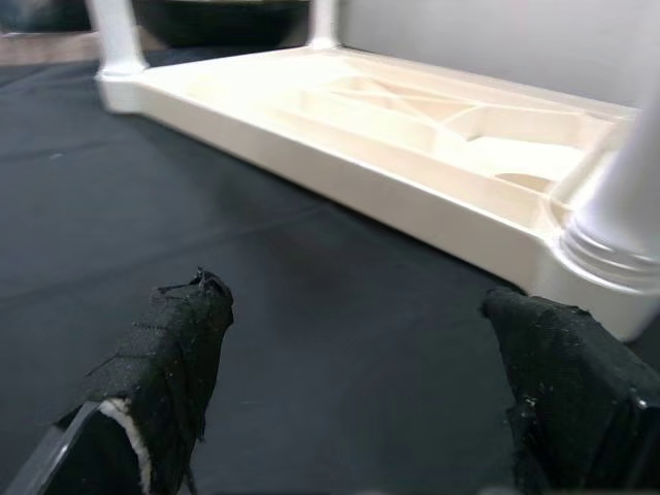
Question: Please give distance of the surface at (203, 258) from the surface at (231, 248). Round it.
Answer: 2 cm

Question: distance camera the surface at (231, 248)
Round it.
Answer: 25 cm

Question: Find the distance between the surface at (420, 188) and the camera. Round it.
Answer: 25 cm

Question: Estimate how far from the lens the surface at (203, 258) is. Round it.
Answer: 24 cm

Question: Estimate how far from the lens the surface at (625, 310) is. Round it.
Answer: 19 cm

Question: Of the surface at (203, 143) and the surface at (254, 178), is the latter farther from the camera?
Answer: no

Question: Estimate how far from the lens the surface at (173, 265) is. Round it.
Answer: 23 cm

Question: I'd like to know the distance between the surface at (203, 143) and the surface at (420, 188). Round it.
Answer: 23 cm

